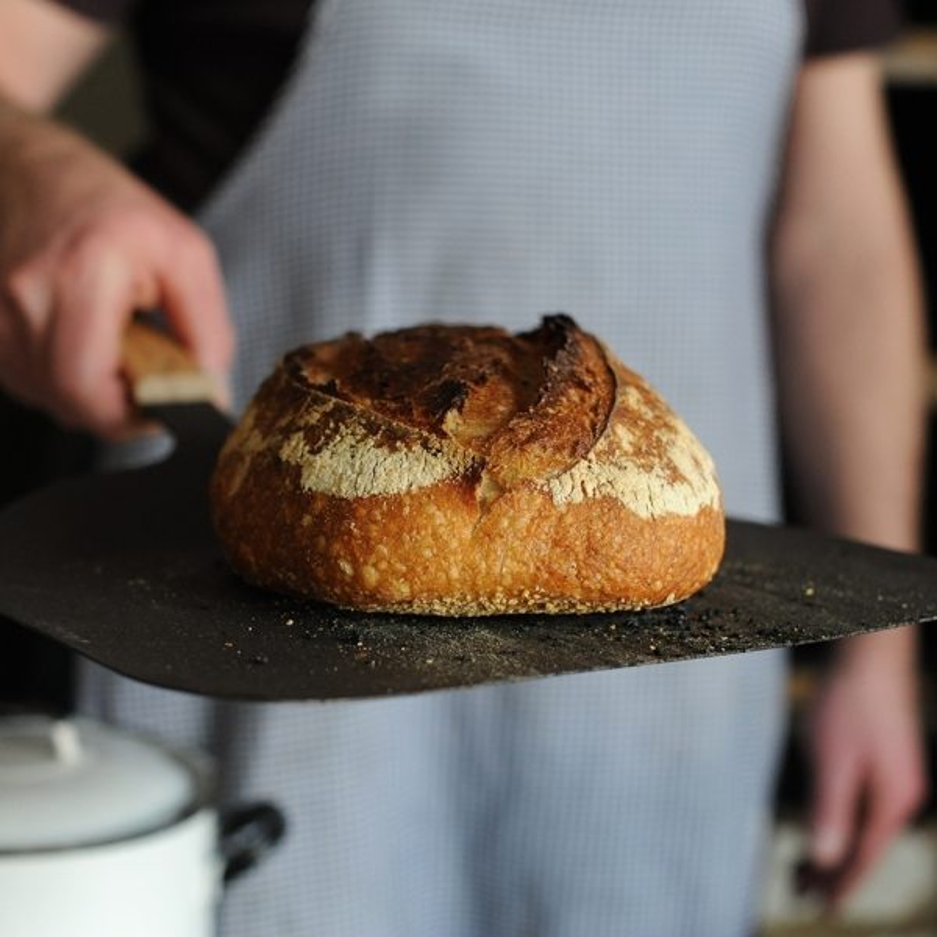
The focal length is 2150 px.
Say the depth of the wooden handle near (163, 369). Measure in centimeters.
About 108.9 centimeters.

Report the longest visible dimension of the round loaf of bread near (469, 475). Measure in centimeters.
21.1 centimeters end to end.

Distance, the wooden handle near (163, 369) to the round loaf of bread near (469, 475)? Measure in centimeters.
Just about 25.0 centimeters.

